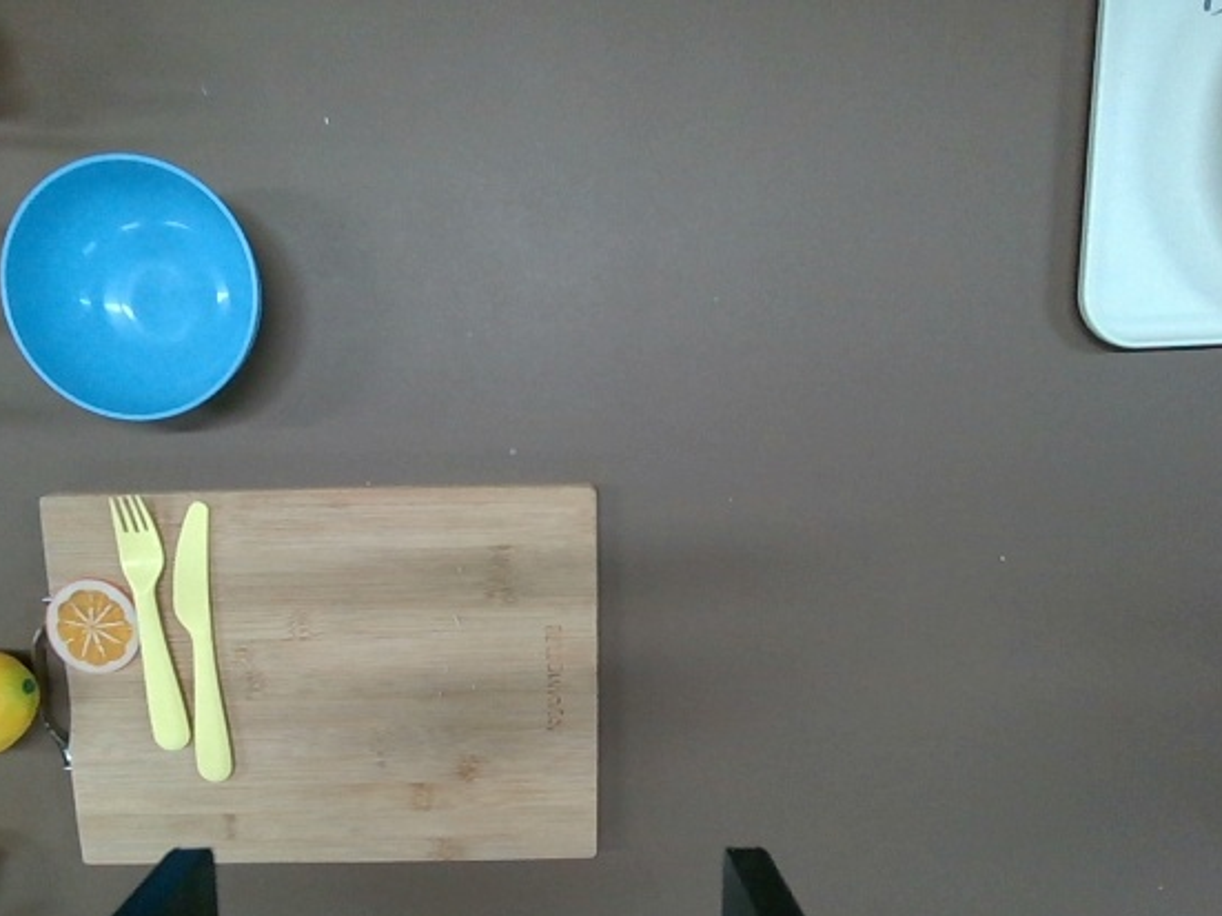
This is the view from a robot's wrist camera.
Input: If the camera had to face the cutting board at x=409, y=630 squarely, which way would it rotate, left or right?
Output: left
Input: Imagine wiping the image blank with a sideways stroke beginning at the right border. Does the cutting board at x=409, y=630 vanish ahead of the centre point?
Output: no
